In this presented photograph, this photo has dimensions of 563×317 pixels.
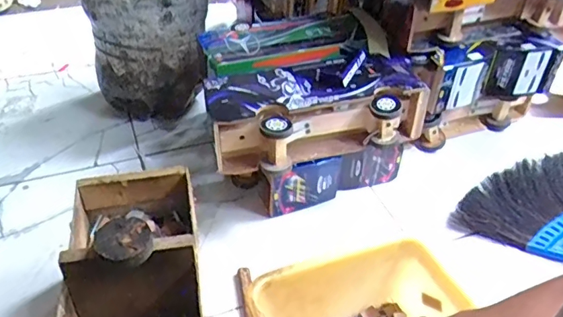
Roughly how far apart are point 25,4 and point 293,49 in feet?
3.77

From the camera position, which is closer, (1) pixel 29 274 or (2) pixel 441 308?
(2) pixel 441 308

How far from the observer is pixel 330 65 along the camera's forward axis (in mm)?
833

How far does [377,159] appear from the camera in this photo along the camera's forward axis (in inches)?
35.35

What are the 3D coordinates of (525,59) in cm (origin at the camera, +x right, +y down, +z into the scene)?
(46.9, -19.0, 94.2)

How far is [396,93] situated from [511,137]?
0.49m

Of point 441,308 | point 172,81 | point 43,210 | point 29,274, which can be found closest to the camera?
point 441,308

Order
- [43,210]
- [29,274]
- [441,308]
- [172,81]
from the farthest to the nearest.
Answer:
[172,81]
[43,210]
[29,274]
[441,308]

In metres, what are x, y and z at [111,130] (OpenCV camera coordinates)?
(-0.356, -0.058, 1.020)

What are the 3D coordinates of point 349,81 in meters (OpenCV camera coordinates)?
(0.111, -0.126, 0.799)

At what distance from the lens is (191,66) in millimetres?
958

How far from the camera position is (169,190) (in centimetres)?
71.0

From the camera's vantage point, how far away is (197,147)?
3.263 ft

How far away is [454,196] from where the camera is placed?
1.09 metres

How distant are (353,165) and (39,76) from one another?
783 mm

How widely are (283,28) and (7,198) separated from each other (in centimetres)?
59.3

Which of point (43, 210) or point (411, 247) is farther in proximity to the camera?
point (43, 210)

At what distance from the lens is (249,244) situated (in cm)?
88.7

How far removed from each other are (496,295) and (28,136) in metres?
1.02

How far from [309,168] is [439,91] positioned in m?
0.29

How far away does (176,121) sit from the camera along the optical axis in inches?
40.69

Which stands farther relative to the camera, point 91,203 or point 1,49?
point 1,49

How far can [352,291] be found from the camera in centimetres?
70.8
